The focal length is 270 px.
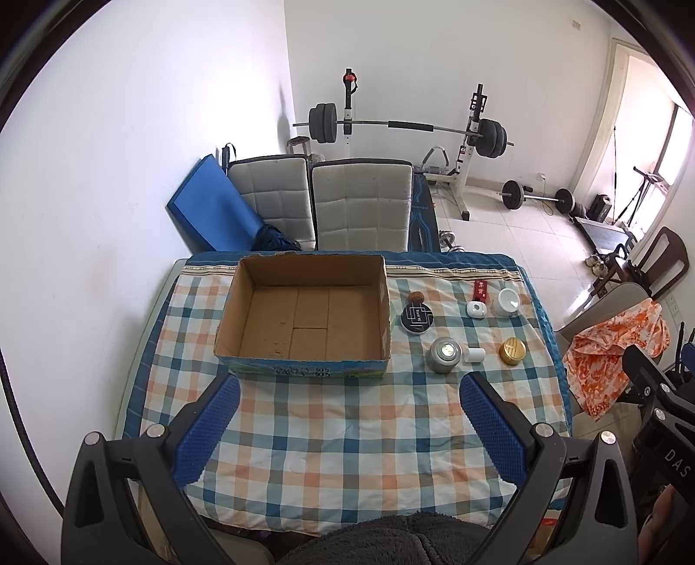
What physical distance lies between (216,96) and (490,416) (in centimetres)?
129.4

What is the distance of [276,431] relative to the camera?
0.466m

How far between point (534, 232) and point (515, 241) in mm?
340

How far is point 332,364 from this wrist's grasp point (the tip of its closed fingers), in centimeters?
33.4

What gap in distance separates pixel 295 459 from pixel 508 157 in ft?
9.244

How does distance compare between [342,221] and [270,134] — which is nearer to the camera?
[342,221]

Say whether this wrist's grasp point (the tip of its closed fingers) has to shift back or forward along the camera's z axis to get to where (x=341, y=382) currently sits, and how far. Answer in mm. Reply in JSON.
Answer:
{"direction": "forward", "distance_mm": 396}

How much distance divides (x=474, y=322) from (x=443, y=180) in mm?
2033

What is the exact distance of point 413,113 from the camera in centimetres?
179.3

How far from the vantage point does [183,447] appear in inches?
2.53

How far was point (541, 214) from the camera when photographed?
211.6 centimetres

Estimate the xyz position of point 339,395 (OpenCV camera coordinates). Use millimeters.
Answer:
(-19, 202, 510)

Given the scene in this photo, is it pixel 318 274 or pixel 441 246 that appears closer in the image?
pixel 318 274

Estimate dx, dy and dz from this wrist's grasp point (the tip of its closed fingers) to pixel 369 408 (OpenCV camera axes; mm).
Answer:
(42, 190, 364)

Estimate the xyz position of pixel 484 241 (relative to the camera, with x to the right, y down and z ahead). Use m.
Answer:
(1.040, -0.413, 1.840)

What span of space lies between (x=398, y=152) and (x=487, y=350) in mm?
2072

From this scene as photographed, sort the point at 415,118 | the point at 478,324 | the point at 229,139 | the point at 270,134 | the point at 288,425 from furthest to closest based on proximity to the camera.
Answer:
the point at 415,118 → the point at 270,134 → the point at 229,139 → the point at 478,324 → the point at 288,425

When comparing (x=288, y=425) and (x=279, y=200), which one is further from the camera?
(x=279, y=200)

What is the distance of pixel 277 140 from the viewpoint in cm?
164.2

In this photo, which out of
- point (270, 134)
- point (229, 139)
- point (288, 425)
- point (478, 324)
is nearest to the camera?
point (288, 425)

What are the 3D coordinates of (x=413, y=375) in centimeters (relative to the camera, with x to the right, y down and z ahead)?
(13.6, 16.9, 53.4)

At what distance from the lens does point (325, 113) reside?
152.9cm

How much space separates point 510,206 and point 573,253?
2.524 feet

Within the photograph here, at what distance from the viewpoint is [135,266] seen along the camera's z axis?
591mm

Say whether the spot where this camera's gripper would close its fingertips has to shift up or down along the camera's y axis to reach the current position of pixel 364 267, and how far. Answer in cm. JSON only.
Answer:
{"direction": "up", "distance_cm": 9.9}

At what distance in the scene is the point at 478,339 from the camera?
0.577 m

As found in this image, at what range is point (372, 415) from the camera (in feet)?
1.594
